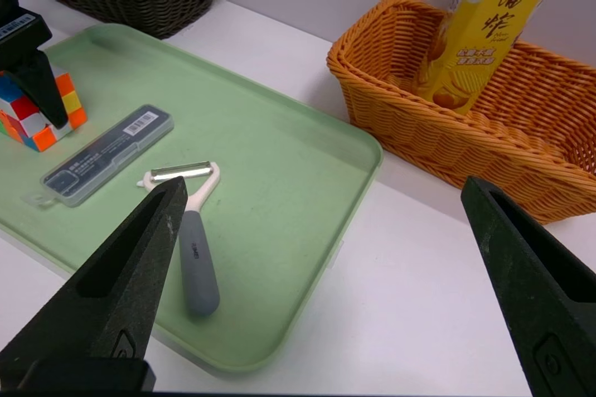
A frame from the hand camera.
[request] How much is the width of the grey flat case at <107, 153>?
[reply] 1.5 in
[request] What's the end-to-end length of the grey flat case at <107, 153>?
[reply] 4.9 in
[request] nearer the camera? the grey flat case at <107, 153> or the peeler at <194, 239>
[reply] the peeler
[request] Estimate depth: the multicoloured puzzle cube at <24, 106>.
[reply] 11.4 in
